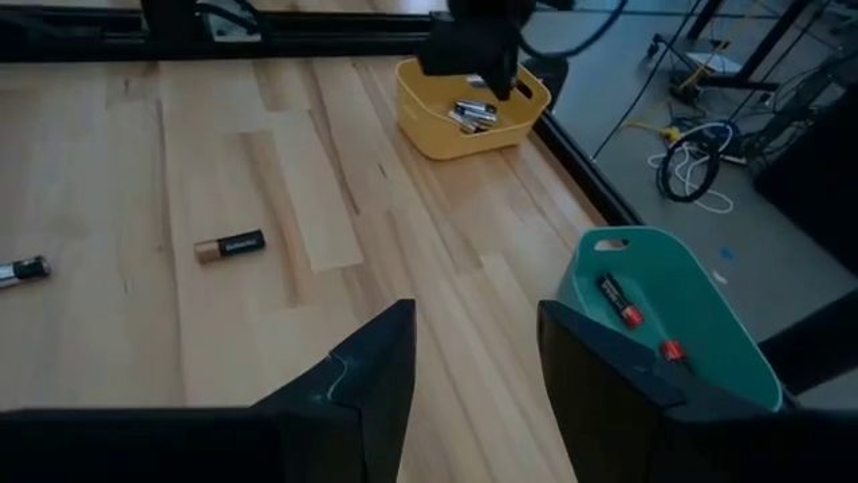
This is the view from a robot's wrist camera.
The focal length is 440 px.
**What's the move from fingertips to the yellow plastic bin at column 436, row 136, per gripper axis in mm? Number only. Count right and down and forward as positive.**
(-8, -5, +335)

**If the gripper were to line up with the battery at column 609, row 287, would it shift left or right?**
right

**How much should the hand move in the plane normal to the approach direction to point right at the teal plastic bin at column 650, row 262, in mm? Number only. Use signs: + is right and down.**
(+174, +88)

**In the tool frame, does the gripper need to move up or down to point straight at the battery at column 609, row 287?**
down

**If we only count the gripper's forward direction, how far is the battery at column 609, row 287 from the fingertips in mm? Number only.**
237

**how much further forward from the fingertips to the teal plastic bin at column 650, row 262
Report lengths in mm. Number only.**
244

